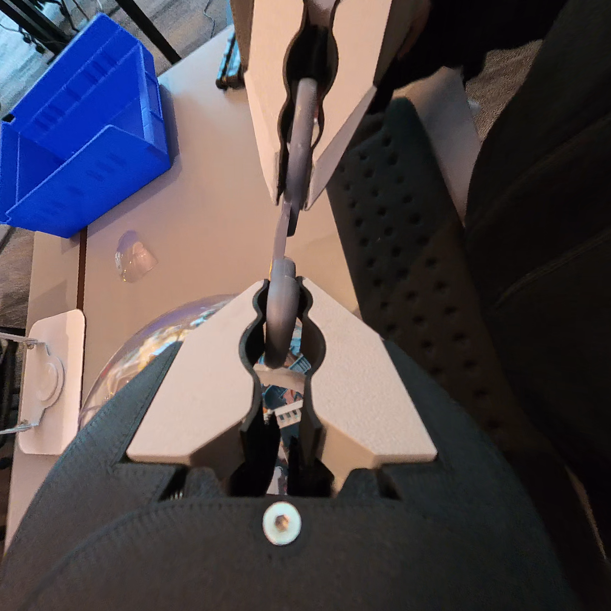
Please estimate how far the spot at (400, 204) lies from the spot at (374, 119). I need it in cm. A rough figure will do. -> About 10 cm
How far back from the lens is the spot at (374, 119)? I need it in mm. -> About 309 mm
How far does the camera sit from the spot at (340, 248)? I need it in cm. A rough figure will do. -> About 32 cm
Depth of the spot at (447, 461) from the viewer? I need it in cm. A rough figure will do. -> About 6 cm
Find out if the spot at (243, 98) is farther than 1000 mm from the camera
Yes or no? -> No
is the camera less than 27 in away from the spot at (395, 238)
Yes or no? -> Yes
